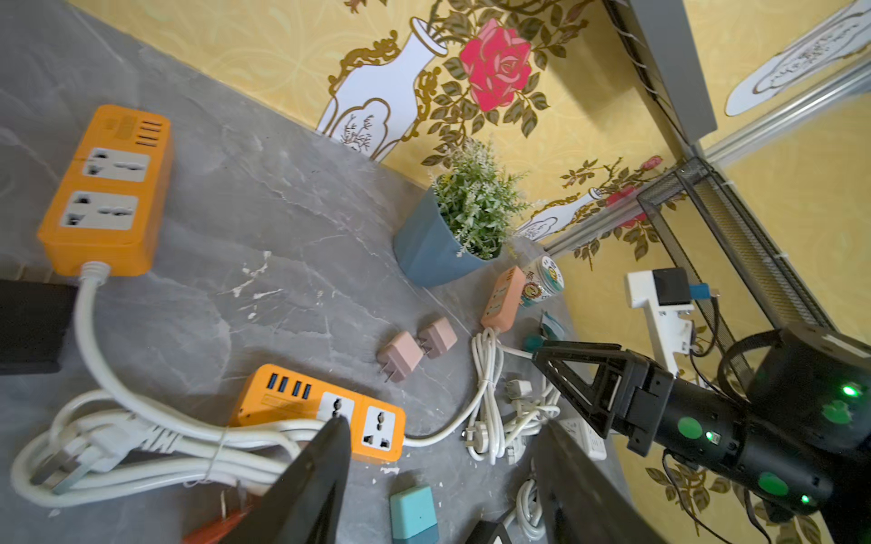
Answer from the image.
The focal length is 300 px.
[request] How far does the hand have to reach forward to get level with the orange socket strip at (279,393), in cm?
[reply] Estimated 13 centimeters.
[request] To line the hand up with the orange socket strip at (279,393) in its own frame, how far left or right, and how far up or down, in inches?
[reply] The gripper should go 5 inches left and 5 inches down.
